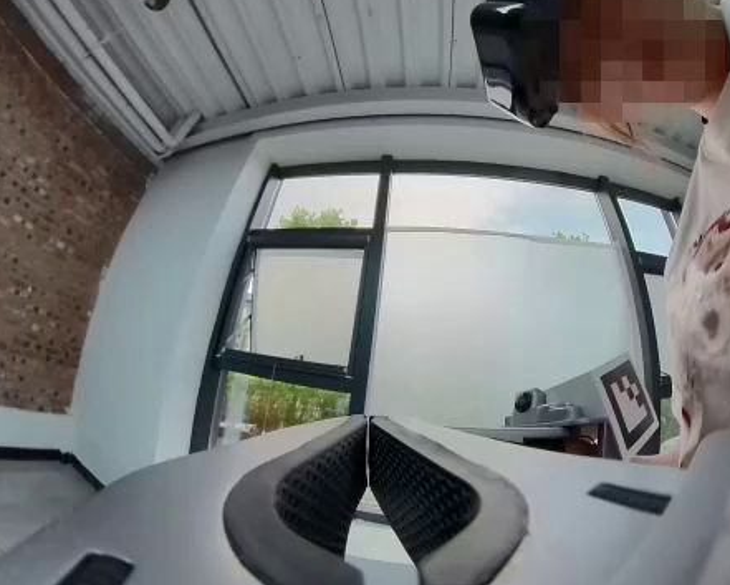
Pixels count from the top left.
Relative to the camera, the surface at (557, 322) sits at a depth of 1.204 m.
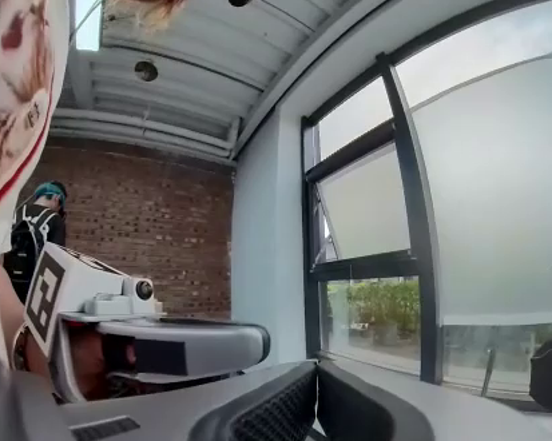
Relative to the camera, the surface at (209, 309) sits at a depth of 2.133 m.
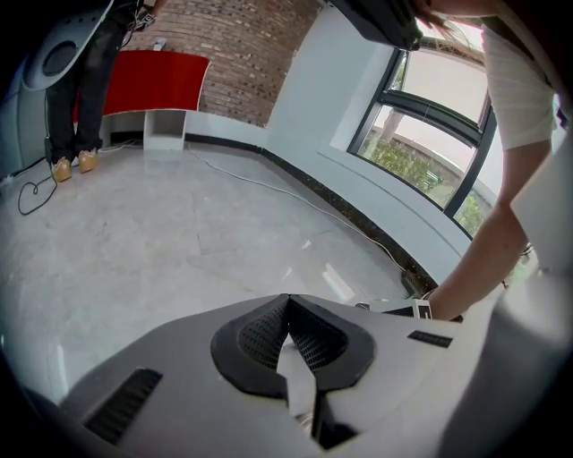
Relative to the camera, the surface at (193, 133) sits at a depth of 1.132 m.
